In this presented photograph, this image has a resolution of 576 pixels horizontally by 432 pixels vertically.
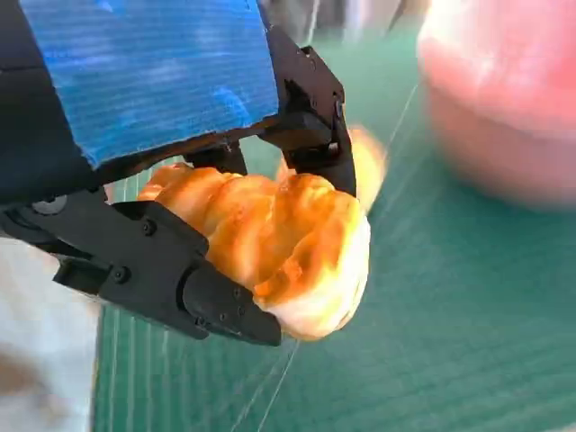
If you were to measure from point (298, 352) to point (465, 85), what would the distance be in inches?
6.92

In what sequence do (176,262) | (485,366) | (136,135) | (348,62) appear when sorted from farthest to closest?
(348,62)
(485,366)
(176,262)
(136,135)

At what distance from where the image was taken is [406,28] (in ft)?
1.479

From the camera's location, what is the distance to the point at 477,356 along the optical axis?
0.190 metres

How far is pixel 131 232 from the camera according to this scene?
3.04 inches

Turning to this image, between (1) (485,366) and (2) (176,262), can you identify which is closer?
(2) (176,262)

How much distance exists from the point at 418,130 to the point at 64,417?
326 millimetres

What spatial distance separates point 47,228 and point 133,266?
0.063 ft

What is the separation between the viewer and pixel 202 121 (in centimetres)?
6.6

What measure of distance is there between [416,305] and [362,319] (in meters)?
0.034

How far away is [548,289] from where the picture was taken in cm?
21.3

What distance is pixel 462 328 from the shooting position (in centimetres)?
20.1

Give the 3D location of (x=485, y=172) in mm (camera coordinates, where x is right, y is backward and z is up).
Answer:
(130, -230, 30)

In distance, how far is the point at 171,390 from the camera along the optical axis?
18.8 cm

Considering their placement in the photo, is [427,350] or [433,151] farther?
[433,151]

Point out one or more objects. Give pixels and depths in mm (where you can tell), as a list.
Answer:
- bowl (504, 100): 182 mm
- roll (280, 238)

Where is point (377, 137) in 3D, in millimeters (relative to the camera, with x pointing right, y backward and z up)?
(80, -312, 72)

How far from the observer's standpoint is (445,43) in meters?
0.210
